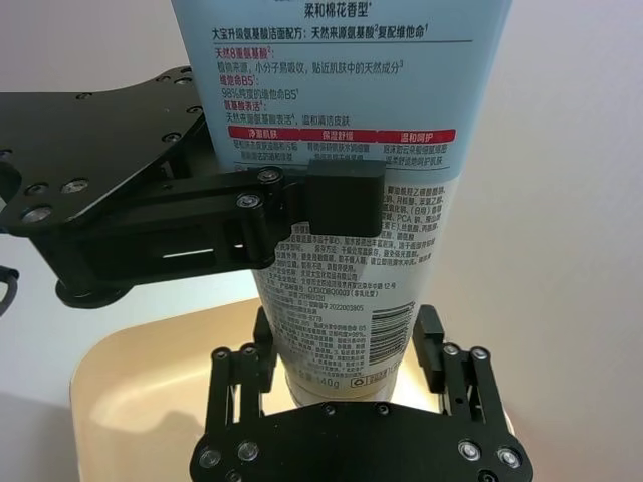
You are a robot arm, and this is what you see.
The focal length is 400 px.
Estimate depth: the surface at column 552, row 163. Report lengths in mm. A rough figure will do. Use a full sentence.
From where the picture was taken, the surface at column 552, row 163 is about 328 mm away.

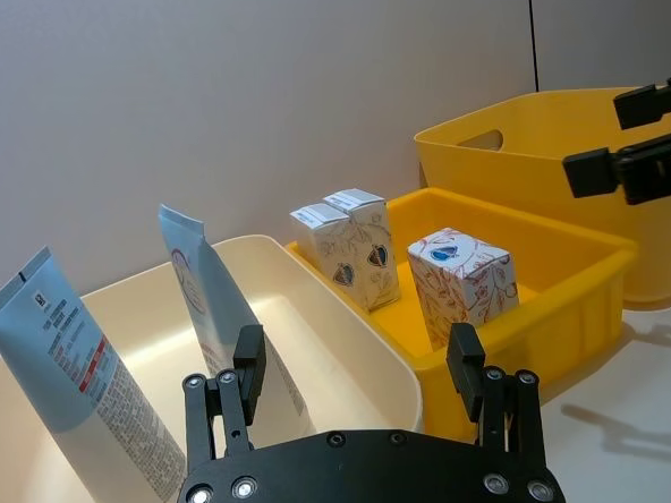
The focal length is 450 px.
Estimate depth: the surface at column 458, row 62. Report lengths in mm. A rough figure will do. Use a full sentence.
From where the picture was taken, the surface at column 458, row 62 is about 520 mm away.

